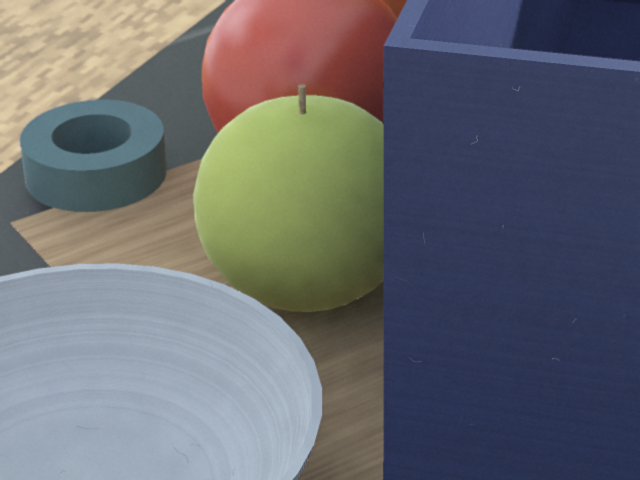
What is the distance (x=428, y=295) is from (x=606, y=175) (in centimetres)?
5.9

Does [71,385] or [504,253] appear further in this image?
[71,385]

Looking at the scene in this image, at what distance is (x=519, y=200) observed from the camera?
400 millimetres

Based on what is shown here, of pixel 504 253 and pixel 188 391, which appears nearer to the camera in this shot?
pixel 504 253

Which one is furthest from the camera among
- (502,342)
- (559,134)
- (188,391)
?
(188,391)

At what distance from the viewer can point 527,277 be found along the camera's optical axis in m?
0.412

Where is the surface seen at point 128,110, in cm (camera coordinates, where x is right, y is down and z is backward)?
(-7.8, -5.3, -67.7)

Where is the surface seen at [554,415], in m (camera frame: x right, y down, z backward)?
(0.061, 0.046, -0.433)

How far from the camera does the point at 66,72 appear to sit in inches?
110.62

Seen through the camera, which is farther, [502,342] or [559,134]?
[502,342]

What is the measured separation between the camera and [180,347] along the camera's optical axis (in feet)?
1.781

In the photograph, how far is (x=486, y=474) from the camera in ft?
1.475

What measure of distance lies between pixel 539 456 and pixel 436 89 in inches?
4.36

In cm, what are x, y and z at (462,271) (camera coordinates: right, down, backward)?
(3.6, 0.8, -41.6)

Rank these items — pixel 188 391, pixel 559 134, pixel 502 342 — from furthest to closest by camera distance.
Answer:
pixel 188 391
pixel 502 342
pixel 559 134

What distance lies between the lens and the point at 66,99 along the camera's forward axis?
8.953 ft

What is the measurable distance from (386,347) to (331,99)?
0.160 meters

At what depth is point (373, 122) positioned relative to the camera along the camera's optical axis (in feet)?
1.868

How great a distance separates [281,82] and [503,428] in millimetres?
216

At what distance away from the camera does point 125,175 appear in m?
0.644

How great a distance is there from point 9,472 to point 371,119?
0.560ft

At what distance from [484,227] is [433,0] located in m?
0.058

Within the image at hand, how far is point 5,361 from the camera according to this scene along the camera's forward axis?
1.778 feet
